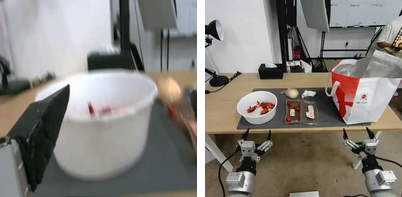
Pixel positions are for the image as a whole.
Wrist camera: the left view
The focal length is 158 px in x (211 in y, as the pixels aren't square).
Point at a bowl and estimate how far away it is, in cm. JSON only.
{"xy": [104, 120], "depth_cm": 22.9}
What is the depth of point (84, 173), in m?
0.267
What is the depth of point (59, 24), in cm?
80.5
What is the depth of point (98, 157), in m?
0.251
